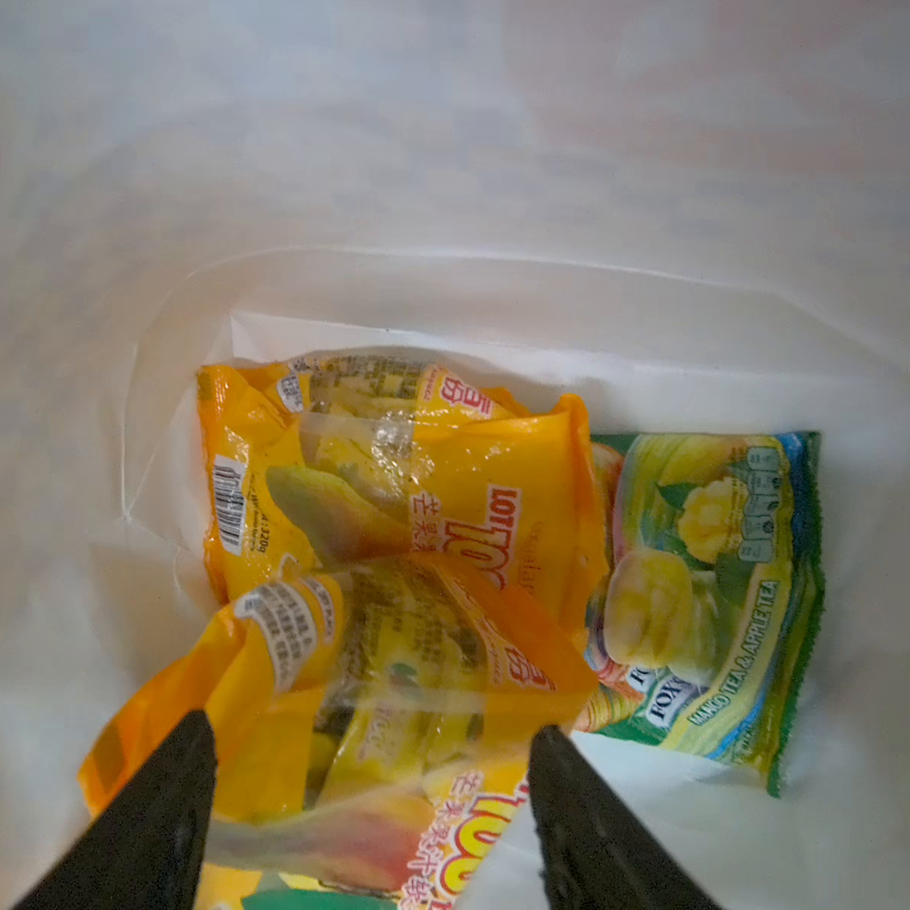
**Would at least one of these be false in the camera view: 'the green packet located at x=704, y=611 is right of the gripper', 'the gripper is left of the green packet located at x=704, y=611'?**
no

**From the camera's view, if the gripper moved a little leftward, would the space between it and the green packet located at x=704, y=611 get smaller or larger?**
larger

